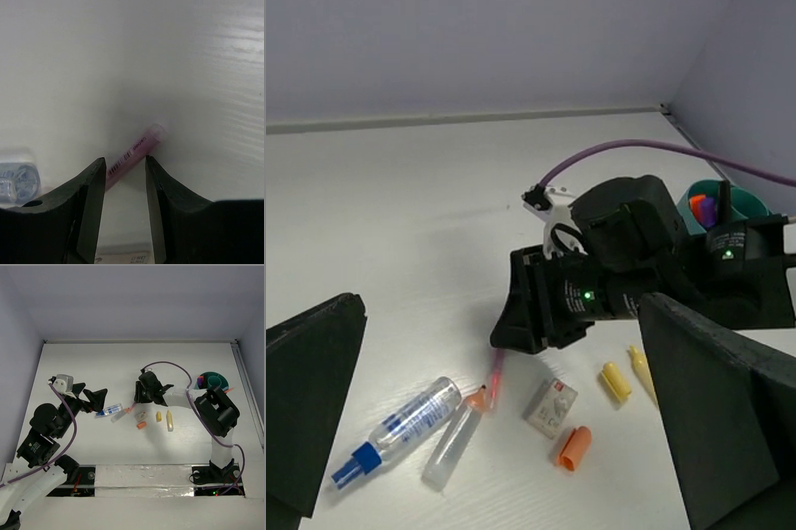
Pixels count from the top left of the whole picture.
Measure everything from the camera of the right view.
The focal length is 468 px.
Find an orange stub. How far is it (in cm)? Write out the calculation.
Location: (572, 446)
Edges: (564, 467), (587, 428)
Size in pixels = √((587 − 564)² + (467 − 428)²) = 45 px
Real size ≈ 4.3 cm
Distance = focal length × real size / size in pixels = 468 × 4.3 / 45 = 44.7 cm
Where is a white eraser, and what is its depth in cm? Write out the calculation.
Location: (550, 406)
Edges: (537, 430), (565, 384)
Size in pixels = √((565 − 537)² + (430 − 384)²) = 54 px
Real size ≈ 5.5 cm
Distance = focal length × real size / size in pixels = 468 × 5.5 / 54 = 47.7 cm
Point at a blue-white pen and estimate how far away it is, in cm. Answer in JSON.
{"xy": [399, 429], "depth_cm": 41.2}
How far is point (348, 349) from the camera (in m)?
0.139
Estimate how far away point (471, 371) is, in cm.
48.5
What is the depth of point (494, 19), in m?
0.676
